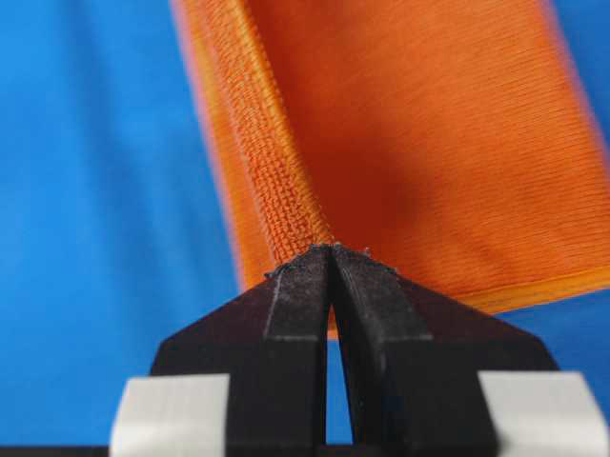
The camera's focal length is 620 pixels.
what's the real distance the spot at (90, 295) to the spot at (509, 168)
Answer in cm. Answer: 16.4
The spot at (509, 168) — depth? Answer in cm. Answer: 21.9
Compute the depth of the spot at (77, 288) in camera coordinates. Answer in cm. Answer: 24.3
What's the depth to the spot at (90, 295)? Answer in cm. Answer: 24.1
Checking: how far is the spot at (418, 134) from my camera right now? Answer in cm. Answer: 22.6
